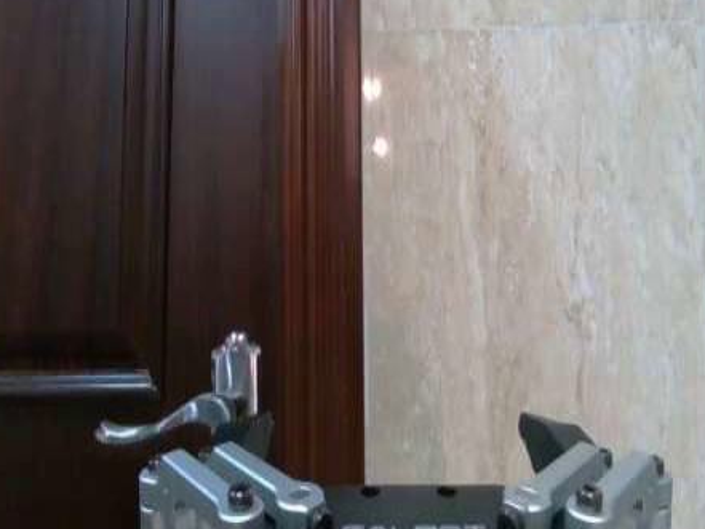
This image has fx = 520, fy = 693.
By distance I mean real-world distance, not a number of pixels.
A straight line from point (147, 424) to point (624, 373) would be 392 mm long.
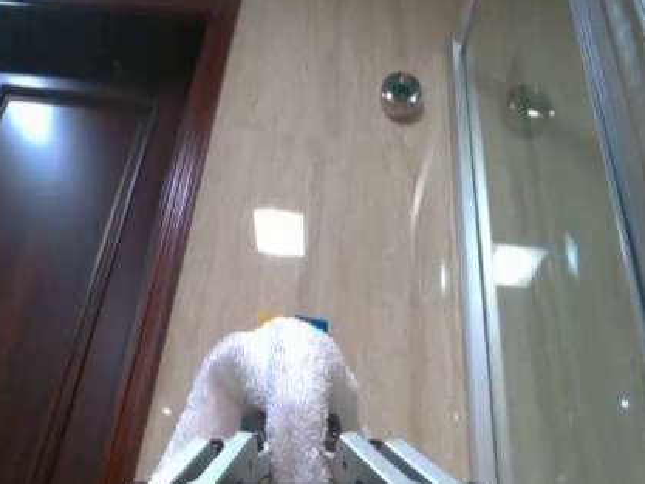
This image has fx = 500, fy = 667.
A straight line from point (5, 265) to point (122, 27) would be 536 mm long.
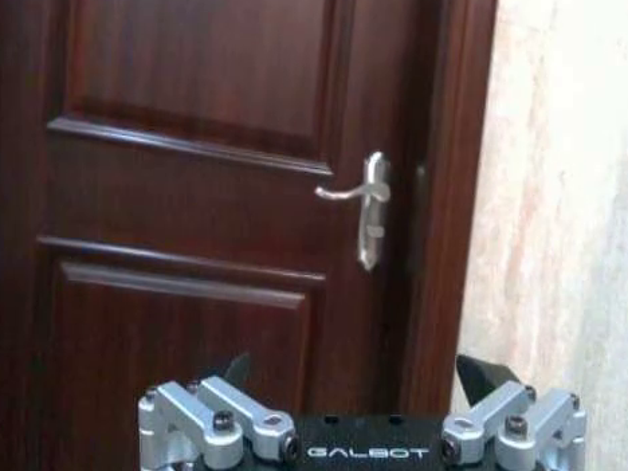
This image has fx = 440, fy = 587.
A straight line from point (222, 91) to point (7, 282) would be 392 mm long.
